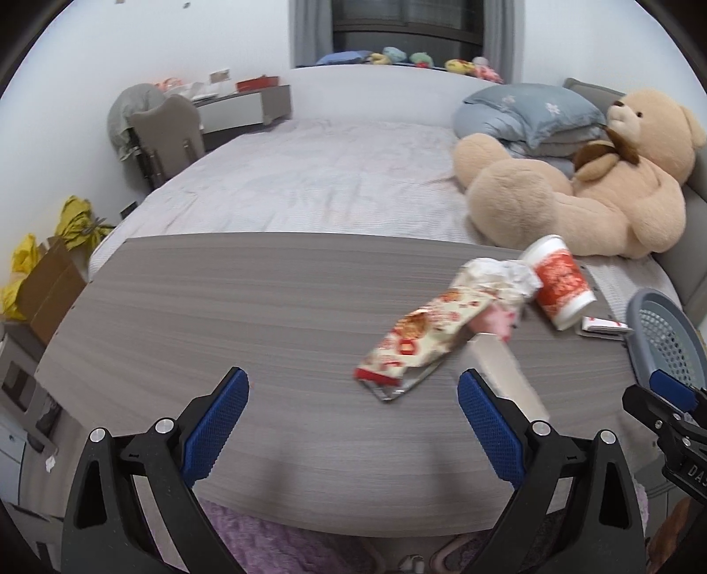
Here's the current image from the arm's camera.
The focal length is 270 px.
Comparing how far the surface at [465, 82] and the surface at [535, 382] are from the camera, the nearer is the surface at [535, 382].
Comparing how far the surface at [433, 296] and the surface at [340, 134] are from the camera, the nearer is the surface at [433, 296].
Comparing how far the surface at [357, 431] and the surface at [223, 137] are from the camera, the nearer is the surface at [357, 431].
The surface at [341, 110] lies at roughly 55.8 inches from the camera.
